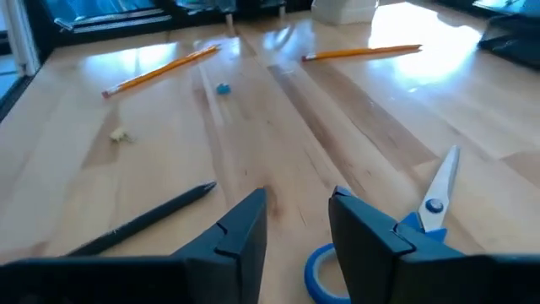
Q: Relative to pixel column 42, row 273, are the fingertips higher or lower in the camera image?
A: Higher
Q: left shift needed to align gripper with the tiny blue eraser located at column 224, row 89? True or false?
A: True
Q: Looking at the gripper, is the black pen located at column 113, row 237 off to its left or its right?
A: Left
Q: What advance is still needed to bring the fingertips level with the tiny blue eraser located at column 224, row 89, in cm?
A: 23.8 cm
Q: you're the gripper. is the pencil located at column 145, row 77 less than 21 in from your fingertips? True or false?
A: True
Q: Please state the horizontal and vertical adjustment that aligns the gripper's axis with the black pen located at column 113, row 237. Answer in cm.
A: Left: 12.0 cm, down: 6.1 cm
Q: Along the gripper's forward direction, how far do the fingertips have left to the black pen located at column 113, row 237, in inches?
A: 2.2 in
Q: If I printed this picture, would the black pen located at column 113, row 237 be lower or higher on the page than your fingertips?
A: Lower
